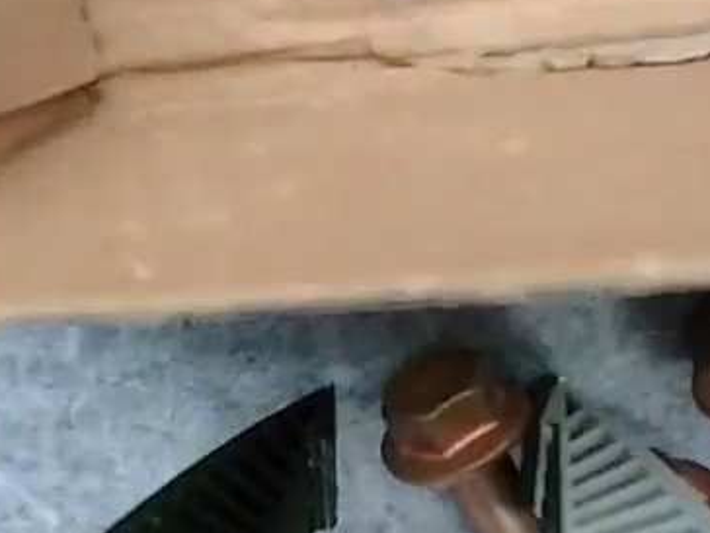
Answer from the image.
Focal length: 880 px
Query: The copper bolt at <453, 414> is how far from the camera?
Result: 10.4 cm.
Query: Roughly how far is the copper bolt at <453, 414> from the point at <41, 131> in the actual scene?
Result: 5.5 cm.
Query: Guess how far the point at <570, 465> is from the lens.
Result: 9.8 cm.
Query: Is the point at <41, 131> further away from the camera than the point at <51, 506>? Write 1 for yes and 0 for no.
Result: 0
